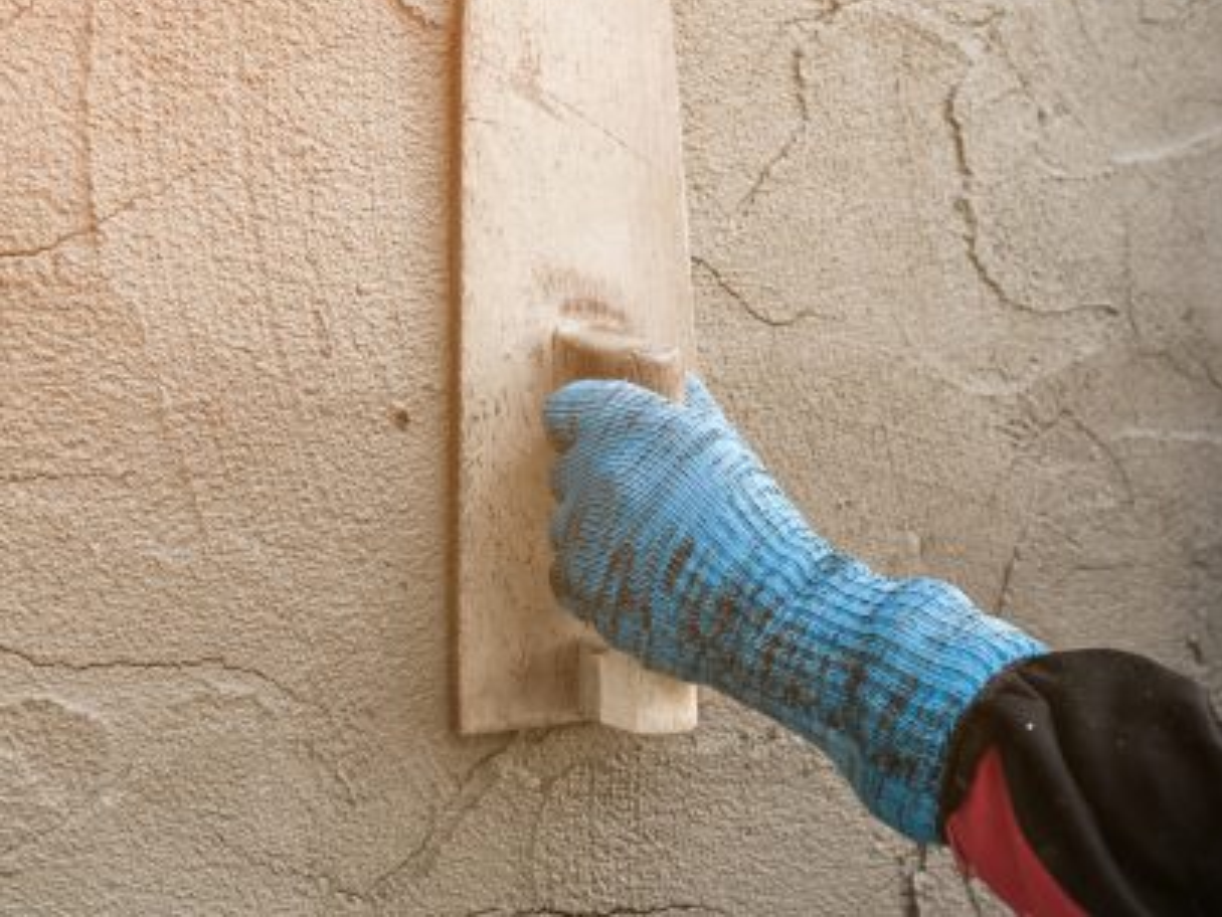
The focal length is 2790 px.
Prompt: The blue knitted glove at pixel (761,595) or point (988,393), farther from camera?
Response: point (988,393)

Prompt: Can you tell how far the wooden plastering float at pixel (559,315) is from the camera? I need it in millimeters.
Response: around 1141 millimetres

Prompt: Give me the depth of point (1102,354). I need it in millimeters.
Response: around 1294 millimetres

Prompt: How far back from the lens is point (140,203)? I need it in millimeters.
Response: around 1085 millimetres

